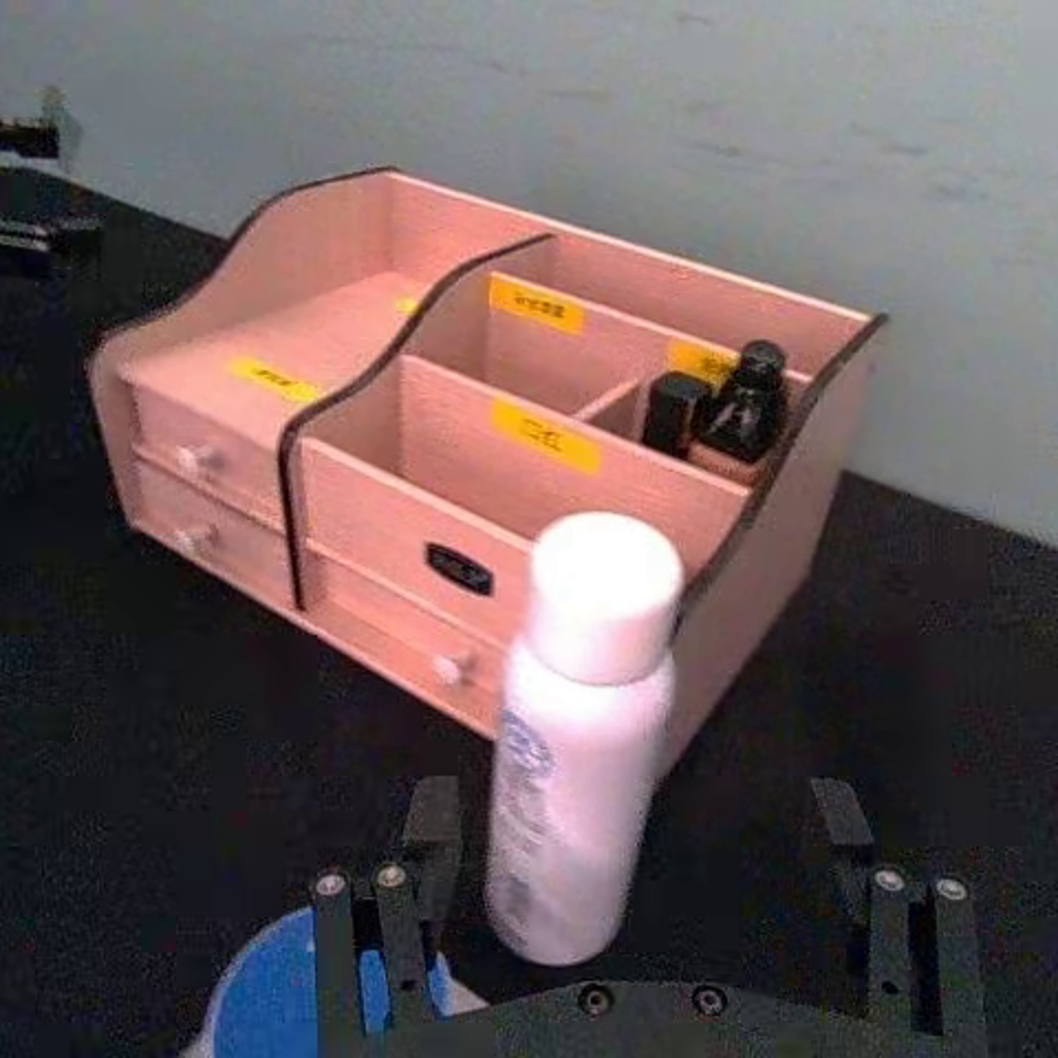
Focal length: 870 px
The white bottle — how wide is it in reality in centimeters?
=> Best guess: 4.2 cm.
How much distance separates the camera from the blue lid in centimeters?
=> Roughly 20.3 cm from the viewpoint.
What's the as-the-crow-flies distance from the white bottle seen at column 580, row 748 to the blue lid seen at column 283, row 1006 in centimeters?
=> Best guess: 9.3 cm.
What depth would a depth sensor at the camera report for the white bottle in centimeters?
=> It's 20.5 cm away.
